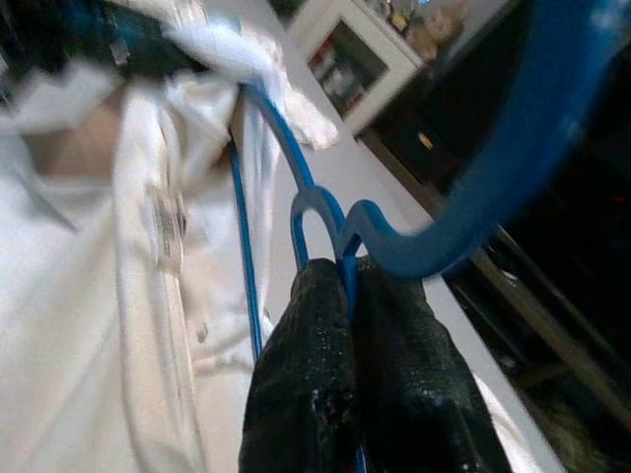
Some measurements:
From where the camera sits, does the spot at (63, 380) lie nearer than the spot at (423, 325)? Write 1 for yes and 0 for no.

0

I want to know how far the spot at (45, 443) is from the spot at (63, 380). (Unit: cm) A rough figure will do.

3 cm

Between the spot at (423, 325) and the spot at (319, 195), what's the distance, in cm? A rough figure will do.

5 cm

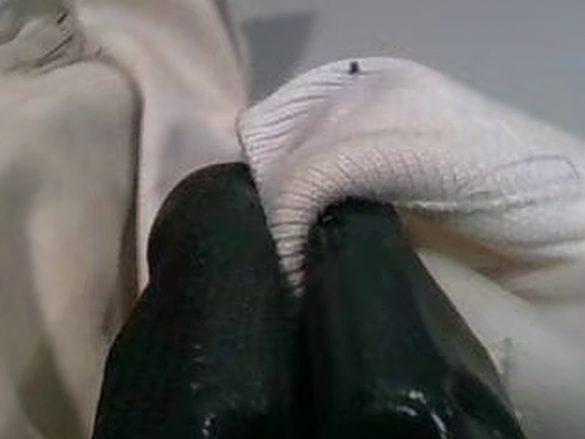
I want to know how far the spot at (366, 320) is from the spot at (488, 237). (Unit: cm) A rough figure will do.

3 cm

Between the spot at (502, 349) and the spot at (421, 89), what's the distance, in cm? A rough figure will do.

3 cm

